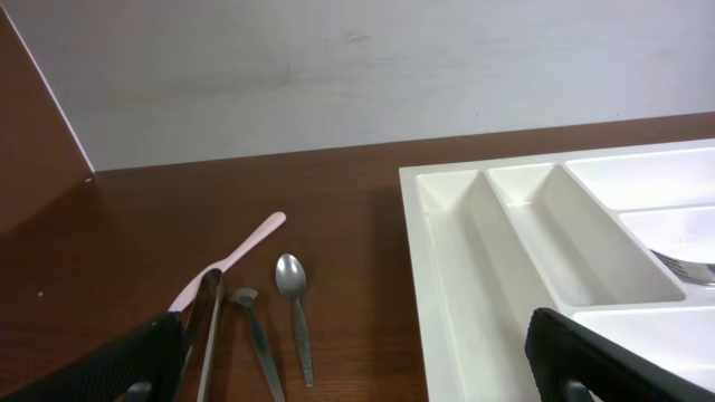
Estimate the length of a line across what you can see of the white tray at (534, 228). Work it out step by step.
Physical size ~ 17.9 cm
Edge pixels: (416, 291), (667, 268)
Apparent size = sqrt((667 - 416)**2 + (291 - 268)**2) = 252 px
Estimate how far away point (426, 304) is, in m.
0.245
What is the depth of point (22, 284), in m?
0.407
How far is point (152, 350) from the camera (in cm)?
8.1
